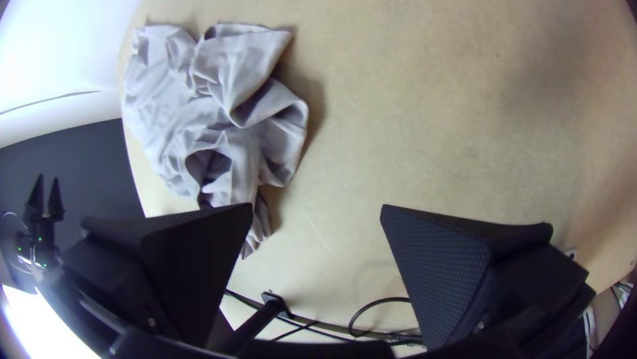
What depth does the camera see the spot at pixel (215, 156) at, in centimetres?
Somewhere near 26.7 cm.
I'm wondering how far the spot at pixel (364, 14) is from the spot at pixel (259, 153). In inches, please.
Roughly 6.4 in.
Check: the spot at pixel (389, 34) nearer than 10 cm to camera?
No
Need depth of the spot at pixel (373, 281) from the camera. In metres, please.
Approximately 0.209 m.
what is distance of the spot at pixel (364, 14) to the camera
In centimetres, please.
It's 16.0 cm away.
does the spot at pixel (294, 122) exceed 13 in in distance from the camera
No
